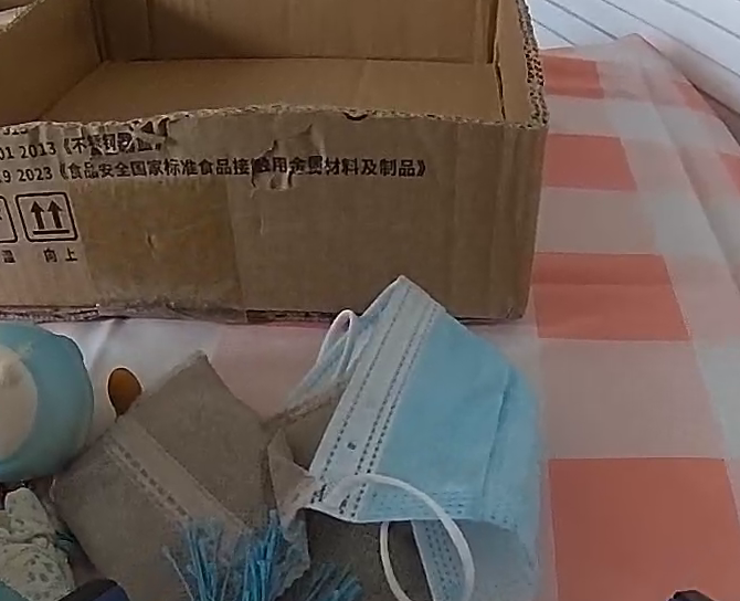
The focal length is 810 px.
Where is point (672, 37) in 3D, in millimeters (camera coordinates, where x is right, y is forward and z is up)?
(210, 537, 191)

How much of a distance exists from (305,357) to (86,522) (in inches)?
3.97

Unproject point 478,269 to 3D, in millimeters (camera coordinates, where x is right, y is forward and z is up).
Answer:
(35, 268, 10)

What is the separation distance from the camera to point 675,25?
1.736 ft

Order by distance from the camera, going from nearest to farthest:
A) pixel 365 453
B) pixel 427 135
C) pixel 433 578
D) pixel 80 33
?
pixel 433 578
pixel 365 453
pixel 427 135
pixel 80 33

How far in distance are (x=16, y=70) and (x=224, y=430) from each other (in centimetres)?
27.3

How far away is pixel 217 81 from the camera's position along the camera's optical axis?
449 mm

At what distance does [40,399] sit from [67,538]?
0.125 feet

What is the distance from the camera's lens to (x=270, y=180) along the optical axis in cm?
25.5

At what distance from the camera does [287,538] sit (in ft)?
0.587

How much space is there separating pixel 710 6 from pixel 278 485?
0.455m

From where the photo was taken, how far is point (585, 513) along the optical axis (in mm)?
220

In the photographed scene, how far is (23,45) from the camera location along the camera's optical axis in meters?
0.390

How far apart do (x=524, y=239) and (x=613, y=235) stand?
3.68 inches

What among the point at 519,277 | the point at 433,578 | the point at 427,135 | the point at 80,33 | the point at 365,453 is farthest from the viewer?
the point at 80,33

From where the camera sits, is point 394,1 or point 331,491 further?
point 394,1

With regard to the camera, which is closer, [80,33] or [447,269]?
[447,269]

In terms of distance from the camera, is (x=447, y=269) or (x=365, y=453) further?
(x=447, y=269)

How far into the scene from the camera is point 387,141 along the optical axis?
244mm

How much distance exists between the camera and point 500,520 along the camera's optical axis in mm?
174

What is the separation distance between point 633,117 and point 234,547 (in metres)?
0.351

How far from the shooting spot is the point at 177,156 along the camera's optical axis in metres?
0.251

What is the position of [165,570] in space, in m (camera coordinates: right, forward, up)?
(-0.049, 0.182, -0.062)
